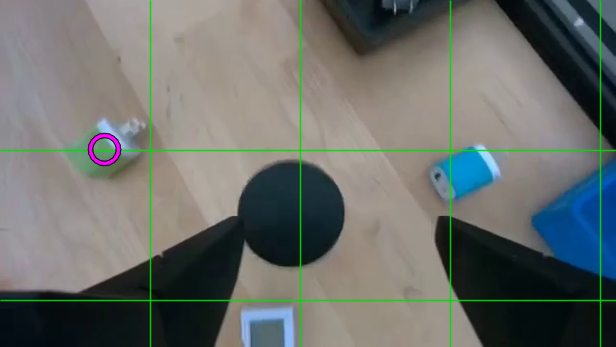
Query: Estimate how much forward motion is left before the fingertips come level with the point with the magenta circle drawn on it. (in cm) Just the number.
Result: 10.3
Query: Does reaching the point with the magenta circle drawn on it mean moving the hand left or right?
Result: left
